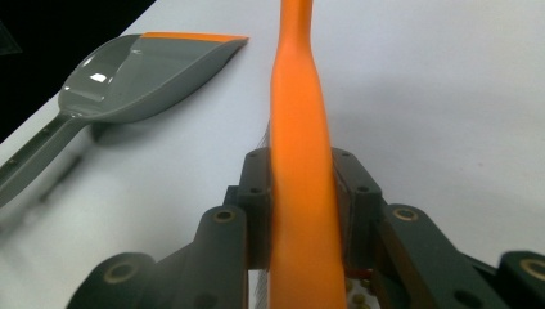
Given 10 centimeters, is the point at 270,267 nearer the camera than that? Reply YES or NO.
YES
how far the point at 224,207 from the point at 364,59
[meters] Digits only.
0.168
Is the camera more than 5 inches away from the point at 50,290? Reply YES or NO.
YES
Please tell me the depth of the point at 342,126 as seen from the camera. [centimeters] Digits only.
17.3
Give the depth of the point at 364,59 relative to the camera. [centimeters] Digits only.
19.9
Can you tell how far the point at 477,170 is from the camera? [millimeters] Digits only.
131
